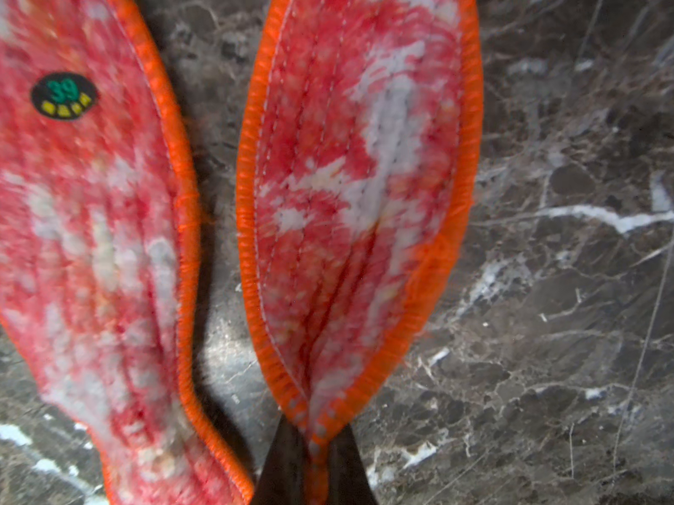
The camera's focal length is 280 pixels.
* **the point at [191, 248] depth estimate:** 9 centimetres
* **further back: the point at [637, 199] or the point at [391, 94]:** The point at [637, 199]
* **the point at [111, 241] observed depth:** 8 centimetres
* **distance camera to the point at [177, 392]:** 10 centimetres
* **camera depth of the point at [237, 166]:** 9 centimetres
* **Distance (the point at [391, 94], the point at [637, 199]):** 12 centimetres
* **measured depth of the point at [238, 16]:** 9 centimetres
